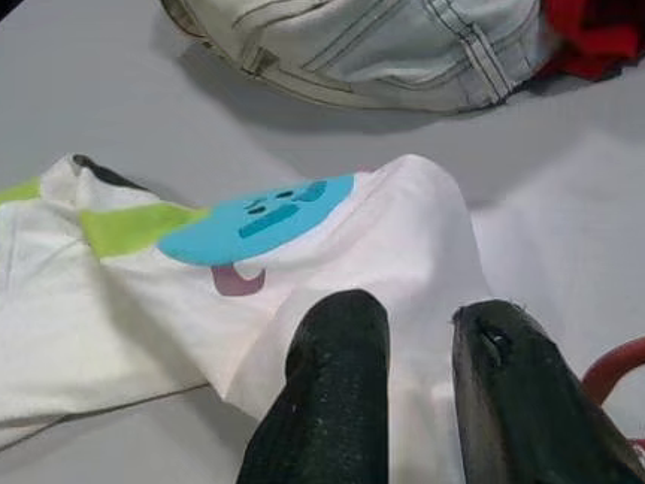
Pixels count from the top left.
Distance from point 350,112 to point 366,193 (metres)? About 0.155 m.
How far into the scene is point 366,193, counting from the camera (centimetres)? That's 24.9 cm.
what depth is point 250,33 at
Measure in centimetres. Maybe 37.1 cm.
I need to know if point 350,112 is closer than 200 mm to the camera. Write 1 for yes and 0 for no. 0
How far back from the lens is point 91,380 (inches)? Estimated at 12.3 in.
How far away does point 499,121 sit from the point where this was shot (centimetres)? About 34.2 cm.
